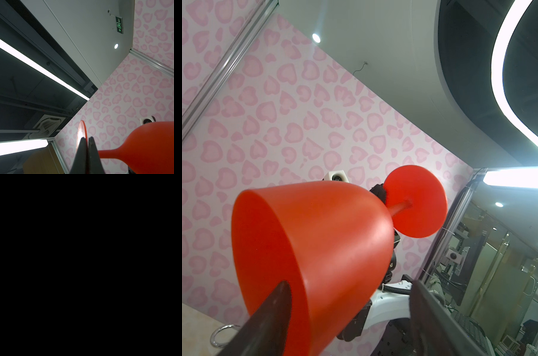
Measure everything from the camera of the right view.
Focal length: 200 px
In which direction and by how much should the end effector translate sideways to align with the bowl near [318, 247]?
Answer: Left 14 millimetres.
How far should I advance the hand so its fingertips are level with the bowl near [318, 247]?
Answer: 16 millimetres.
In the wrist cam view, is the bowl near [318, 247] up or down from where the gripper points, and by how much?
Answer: Up 12 millimetres.
